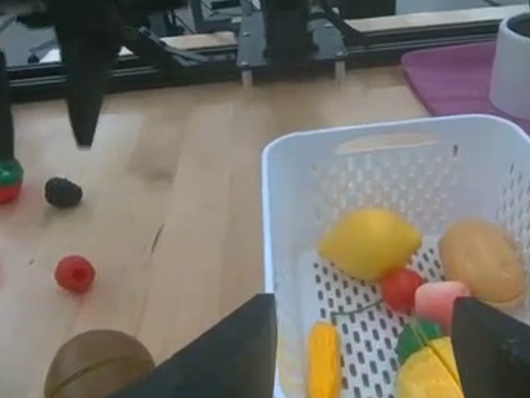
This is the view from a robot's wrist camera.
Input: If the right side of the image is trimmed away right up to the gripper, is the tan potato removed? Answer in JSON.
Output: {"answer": "yes"}
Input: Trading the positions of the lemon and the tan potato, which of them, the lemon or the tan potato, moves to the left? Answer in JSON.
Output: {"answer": "the tan potato"}
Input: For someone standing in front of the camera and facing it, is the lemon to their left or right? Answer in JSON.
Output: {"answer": "left"}
